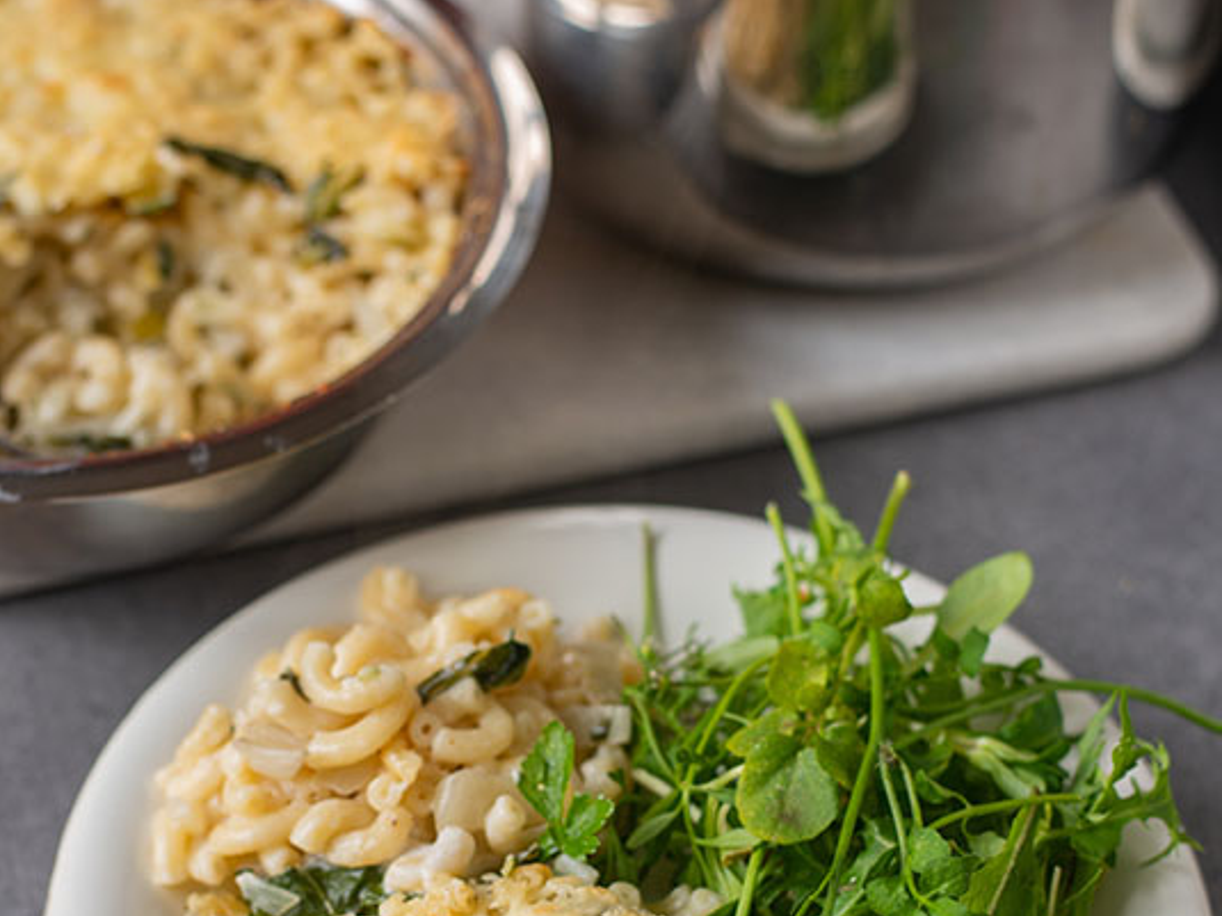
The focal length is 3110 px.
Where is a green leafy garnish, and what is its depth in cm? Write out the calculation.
Pixel: (309, 896)
Endpoints: (247, 905), (382, 887)
Size in pixels = √((382 - 247)² + (905 - 887)²) = 136 px
True size ≈ 3.1 cm
Depth = focal length × true size / size in pixels = 3110 × 3.1 / 136 = 70.9 cm
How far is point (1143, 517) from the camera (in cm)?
89.0
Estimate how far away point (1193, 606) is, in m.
0.861
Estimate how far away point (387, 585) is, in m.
0.763
